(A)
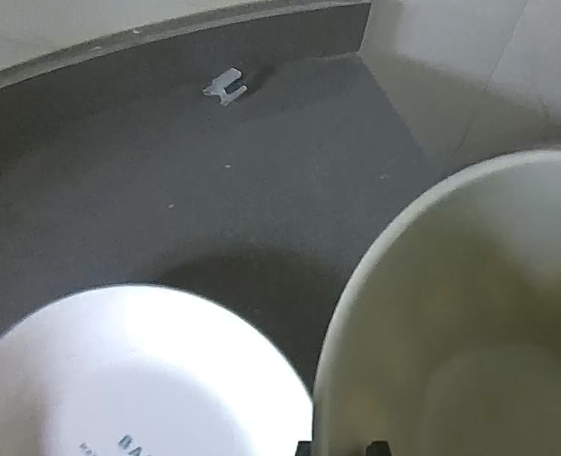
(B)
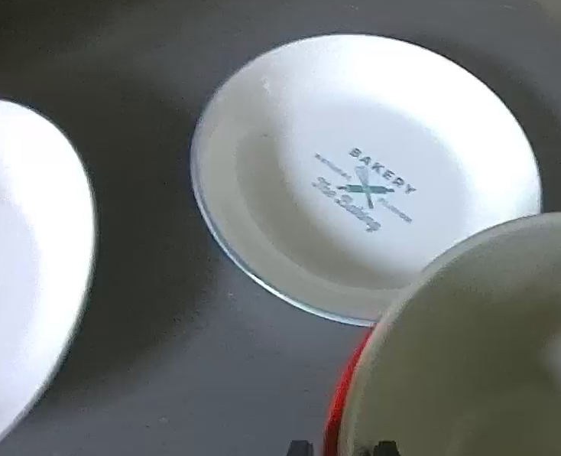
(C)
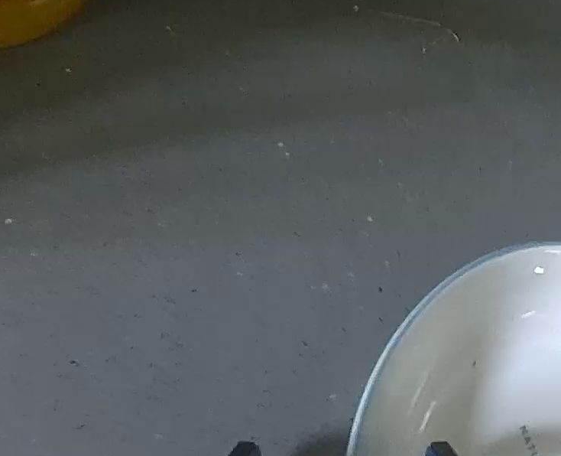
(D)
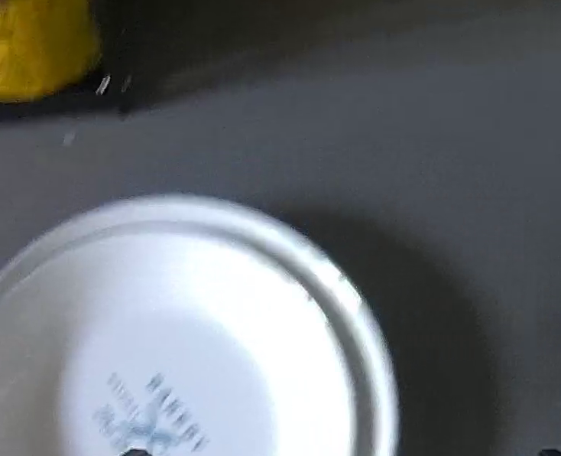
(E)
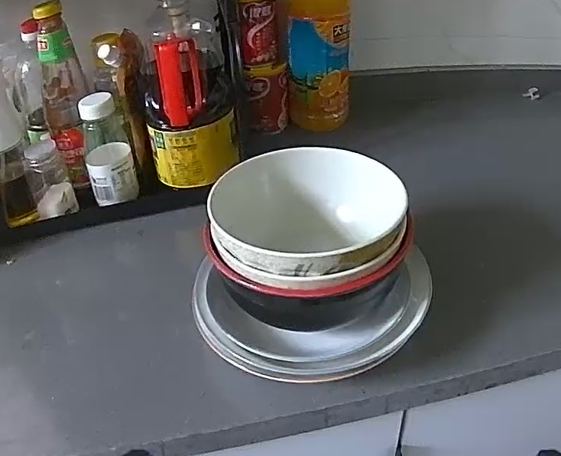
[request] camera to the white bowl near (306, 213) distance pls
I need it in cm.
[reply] roughly 51.0 cm
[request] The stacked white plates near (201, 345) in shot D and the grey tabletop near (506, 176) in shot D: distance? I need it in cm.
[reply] roughly 23.4 cm
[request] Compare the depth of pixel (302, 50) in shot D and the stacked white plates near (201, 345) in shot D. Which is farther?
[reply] pixel (302, 50) in shot D
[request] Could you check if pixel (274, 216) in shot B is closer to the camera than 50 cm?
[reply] yes
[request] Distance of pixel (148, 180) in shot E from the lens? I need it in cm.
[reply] roughly 68.5 cm
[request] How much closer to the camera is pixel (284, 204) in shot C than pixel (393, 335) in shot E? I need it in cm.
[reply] 23.3 cm
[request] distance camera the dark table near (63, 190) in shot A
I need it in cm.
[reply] roughly 32.7 cm
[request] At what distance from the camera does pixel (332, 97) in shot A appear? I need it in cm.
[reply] roughly 38.0 cm
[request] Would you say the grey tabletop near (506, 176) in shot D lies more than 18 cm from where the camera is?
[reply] yes
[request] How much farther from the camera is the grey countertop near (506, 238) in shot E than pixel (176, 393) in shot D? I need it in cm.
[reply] 34.4 cm
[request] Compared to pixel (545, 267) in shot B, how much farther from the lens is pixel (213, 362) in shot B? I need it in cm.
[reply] roughly 9.5 cm
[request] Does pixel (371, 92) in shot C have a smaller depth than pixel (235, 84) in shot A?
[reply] yes
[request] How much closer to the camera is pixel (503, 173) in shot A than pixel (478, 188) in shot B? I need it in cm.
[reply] 14.8 cm
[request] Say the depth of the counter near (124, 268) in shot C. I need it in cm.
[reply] roughly 18.9 cm
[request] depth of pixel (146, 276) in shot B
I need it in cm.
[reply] roughly 27.9 cm
